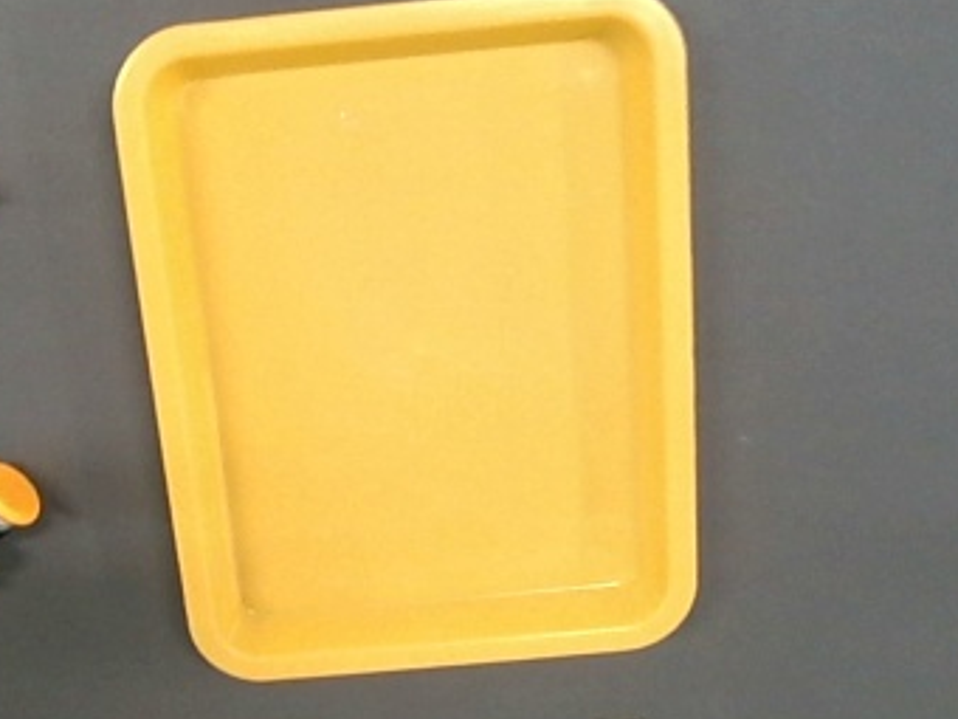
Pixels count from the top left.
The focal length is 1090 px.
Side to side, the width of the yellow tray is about 0.266 metres.
